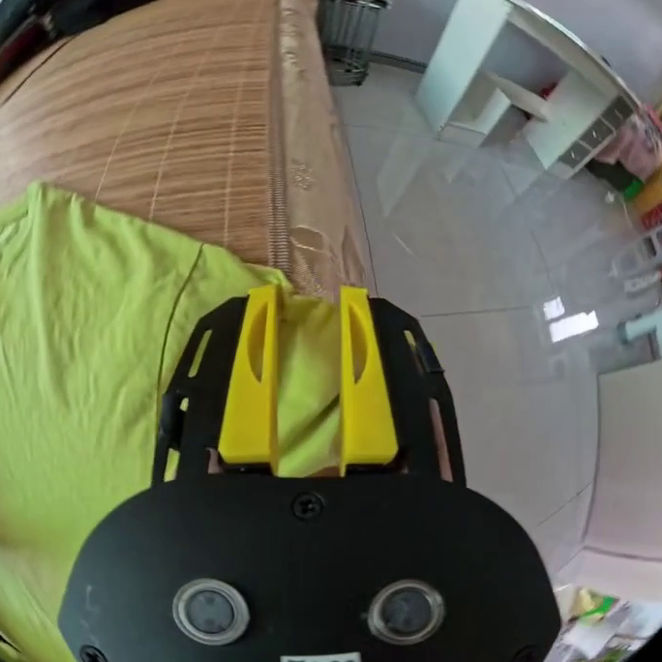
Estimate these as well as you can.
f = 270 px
### 68 centimeters — is the spot at (407, 161) closer than that to the camera?
No

### 60 centimeters — is the spot at (526, 350) closer than that to the camera?
No

### 3 centimeters — is the spot at (379, 406) closer than that to the camera?
No

### 70 centimeters — is the spot at (451, 263) closer than that to the camera?
No

### 60 centimeters — is the spot at (400, 237) closer than that to the camera?
No

